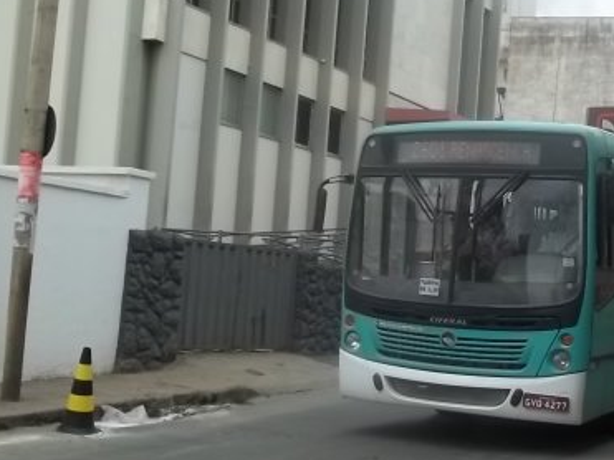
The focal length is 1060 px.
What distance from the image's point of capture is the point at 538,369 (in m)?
9.30

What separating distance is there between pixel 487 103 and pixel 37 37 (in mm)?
20544

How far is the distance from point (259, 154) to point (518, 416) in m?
12.1

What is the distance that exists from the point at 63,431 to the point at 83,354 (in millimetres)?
767

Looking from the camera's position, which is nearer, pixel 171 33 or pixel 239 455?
pixel 239 455

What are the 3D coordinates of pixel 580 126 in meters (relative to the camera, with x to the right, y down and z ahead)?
(2.54, -0.97, 9.74)

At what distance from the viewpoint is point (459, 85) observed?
28420 millimetres

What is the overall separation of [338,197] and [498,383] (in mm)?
14383

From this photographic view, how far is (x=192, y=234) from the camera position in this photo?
648 inches

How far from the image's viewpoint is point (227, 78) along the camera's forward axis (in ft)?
65.6

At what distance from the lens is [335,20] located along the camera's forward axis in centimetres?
2261

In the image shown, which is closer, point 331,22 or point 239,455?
point 239,455

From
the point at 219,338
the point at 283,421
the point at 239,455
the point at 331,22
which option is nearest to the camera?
the point at 239,455

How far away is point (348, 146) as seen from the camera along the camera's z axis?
23.4 meters

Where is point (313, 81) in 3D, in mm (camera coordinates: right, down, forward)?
(150, -3100, 22380)

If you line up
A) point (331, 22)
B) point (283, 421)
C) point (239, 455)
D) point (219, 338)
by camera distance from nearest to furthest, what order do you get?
point (239, 455) < point (283, 421) < point (219, 338) < point (331, 22)

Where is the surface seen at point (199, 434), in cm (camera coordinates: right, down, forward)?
(-106, 201, 1041)

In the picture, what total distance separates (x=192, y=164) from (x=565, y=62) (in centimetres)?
3510

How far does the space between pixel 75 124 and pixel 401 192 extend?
30.2ft

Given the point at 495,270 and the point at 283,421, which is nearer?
the point at 495,270

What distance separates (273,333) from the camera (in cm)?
1645

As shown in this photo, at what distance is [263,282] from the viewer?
16220 mm

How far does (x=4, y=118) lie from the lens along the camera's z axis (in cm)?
1864
